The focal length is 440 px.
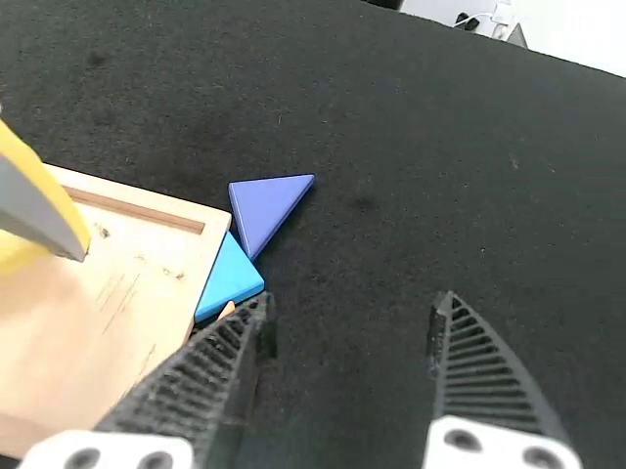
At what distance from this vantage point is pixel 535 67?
1.137ft

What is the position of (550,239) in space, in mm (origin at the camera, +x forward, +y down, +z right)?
(247, 6, 134)

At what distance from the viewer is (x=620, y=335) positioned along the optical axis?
218 mm

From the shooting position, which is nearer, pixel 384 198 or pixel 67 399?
pixel 67 399

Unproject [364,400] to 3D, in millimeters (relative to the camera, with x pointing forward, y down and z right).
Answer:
(181, 70, 23)

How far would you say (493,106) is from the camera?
0.309m

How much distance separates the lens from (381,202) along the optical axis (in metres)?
0.242

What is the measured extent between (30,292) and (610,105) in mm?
392

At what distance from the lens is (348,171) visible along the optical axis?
25.2 centimetres

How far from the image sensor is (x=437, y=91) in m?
0.309

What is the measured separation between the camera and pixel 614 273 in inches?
9.46

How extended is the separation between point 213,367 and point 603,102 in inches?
14.18

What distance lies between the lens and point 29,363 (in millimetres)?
168

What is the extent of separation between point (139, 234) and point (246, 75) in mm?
135

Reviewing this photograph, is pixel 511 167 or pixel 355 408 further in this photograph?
pixel 511 167

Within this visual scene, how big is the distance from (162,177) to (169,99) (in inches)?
2.38

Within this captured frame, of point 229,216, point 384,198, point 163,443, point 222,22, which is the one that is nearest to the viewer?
point 163,443

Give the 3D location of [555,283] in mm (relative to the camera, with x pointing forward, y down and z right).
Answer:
(230, 28, 128)

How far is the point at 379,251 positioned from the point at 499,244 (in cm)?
6.8

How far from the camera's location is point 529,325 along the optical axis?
8.40 inches

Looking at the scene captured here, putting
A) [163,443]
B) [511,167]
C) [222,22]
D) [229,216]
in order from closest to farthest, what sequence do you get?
[163,443] → [229,216] → [511,167] → [222,22]

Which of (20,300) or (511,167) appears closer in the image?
(20,300)

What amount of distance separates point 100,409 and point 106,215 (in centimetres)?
8.8
